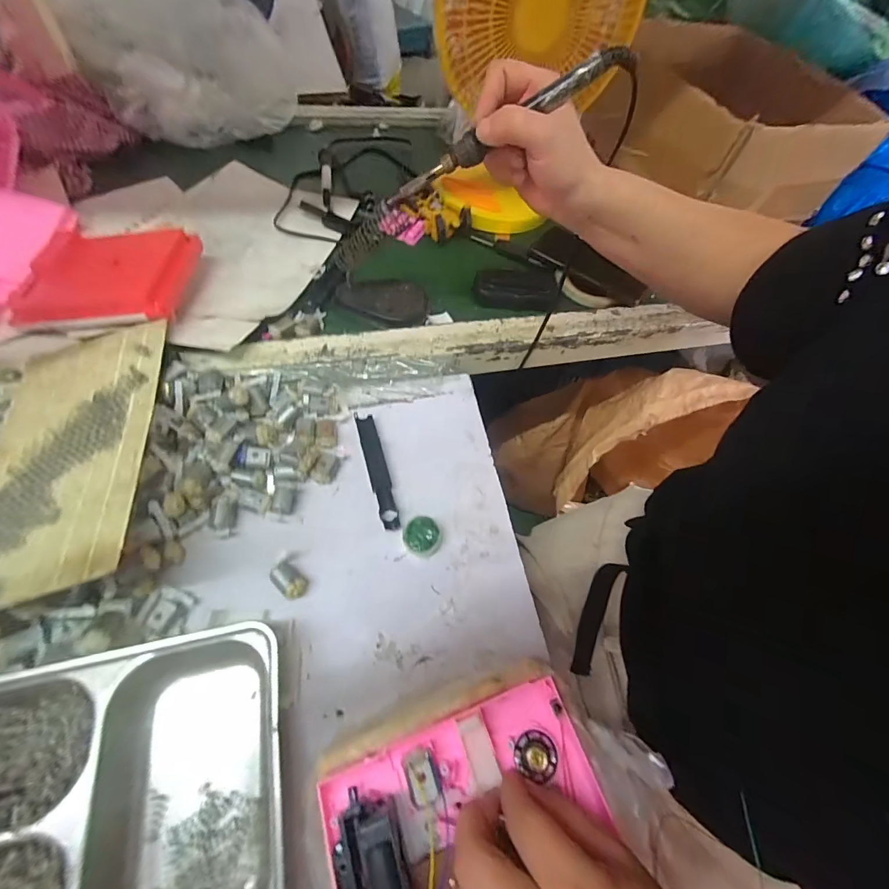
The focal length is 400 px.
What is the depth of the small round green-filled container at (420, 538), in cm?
35.4
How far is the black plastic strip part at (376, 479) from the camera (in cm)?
38.6
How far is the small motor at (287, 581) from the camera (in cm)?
32.8
